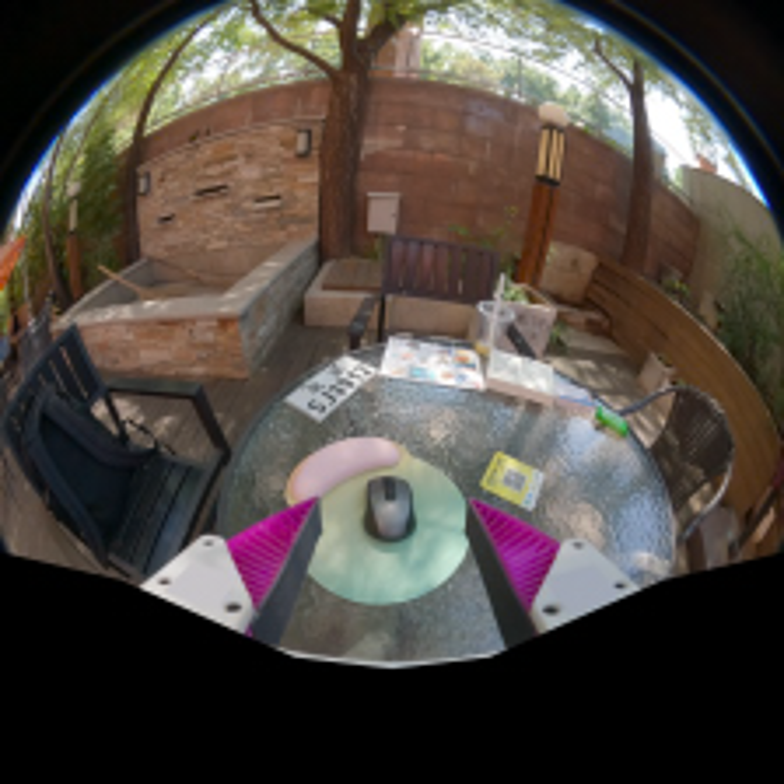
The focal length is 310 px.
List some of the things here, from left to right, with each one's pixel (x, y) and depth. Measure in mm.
1. pink wrist rest: [327, 467], 389 mm
2. green mouse pad: [351, 565], 307 mm
3. gray computer mouse: [390, 516], 330 mm
4. magazine: [404, 358], 648 mm
5. black chair: [414, 267], 1208 mm
6. clear plastic cup: [495, 320], 618 mm
7. green marker: [607, 418], 532 mm

